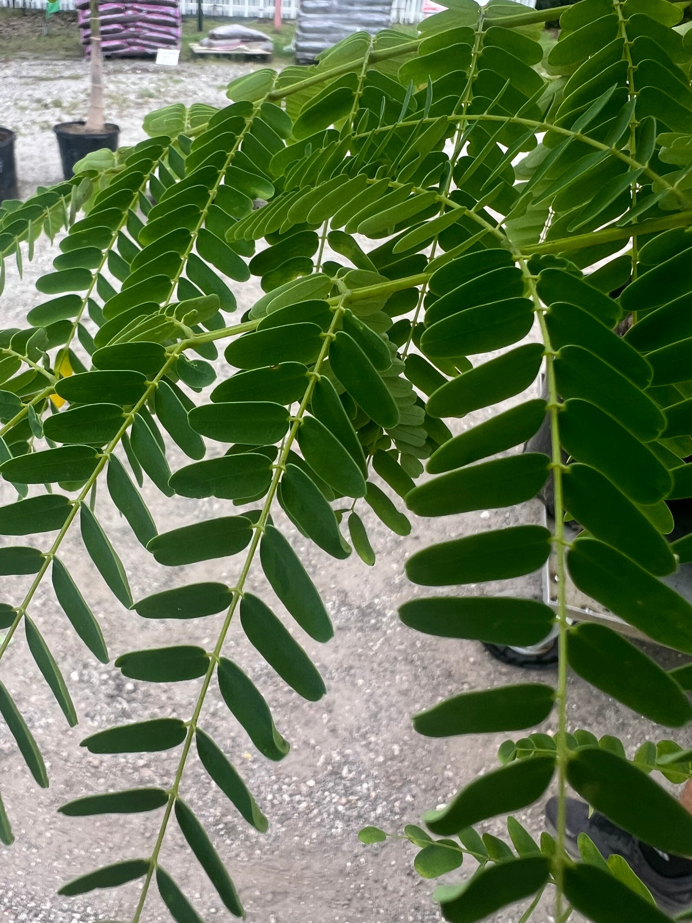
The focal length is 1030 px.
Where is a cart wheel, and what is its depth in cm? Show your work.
Position in the image: (525, 655)
Edges: (488, 653), (556, 658)
Apparent size = √((556 − 488)² + (658 − 653)²) = 68 px
Actual size ≈ 18.7 cm
Depth = focal length × actual size ÷ apparent size = 1030 × 18.7 ÷ 68 = 283.2 cm
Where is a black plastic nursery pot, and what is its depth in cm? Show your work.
Position in the image: (82, 142)
Edges: (60, 150), (119, 130)
Apparent size = √((119 − 60)² + (150 − 130)²) = 62 px
Actual size ≈ 30.0 cm
Depth = focal length × actual size ÷ apparent size = 1030 × 30.0 ÷ 62 = 498.4 cm
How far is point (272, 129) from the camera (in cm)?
146.5
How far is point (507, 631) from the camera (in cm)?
97.3
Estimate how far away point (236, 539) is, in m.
1.088
